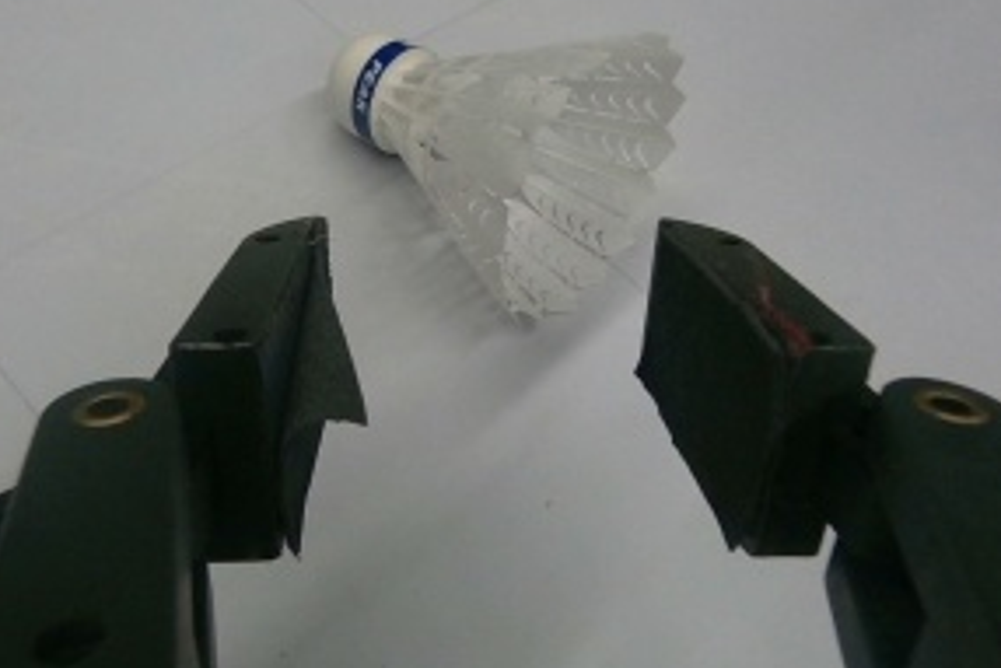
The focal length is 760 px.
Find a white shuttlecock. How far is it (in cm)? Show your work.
Position in the image: (526, 131)
Edges: (505, 54), (505, 306)
Apparent span = 306 - 54 = 252 px
Actual span ≈ 5.0 cm
Distance = focal length · actual span / apparent span = 760 · 5.0 / 252 = 15.1 cm
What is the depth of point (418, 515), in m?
0.147
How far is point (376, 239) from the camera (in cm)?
18.0
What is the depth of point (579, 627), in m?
0.141
